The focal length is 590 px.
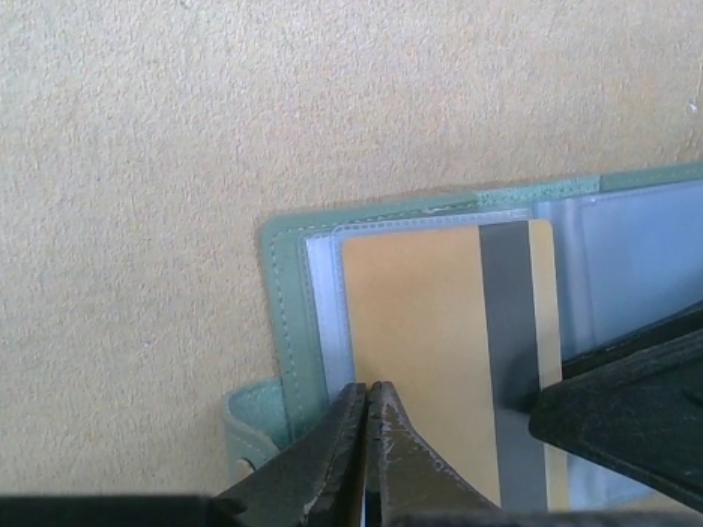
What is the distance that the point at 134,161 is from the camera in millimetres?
140

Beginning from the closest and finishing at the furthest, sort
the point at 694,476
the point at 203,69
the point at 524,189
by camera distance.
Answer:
the point at 694,476, the point at 203,69, the point at 524,189

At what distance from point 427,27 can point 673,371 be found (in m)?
0.107

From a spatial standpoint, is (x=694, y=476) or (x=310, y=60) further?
(x=310, y=60)

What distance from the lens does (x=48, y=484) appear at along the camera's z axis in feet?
0.451

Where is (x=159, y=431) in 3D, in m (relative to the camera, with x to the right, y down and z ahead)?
(-0.046, 0.041, 0.144)

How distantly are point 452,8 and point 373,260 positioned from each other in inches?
2.83

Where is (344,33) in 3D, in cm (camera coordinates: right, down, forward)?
(-0.1, -5.8, 15.2)

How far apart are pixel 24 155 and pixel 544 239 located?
12.9 cm

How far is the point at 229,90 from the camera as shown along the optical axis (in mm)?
145

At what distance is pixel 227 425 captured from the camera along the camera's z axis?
0.147 m

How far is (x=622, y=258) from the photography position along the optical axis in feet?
0.559

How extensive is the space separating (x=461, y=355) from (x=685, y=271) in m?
0.084

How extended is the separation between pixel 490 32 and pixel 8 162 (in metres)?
0.124

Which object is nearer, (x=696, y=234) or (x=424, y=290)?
(x=424, y=290)

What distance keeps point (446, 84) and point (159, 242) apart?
85 millimetres

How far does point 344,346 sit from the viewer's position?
0.493 feet

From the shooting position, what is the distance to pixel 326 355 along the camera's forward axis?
5.91 inches

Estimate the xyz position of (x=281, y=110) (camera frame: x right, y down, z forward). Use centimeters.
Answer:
(-1.7, -3.8, 14.9)

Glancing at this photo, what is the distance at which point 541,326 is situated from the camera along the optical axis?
0.158m

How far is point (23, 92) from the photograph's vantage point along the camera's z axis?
0.134 m

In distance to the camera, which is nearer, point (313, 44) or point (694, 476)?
point (694, 476)

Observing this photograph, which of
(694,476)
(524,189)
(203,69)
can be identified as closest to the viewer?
(694,476)
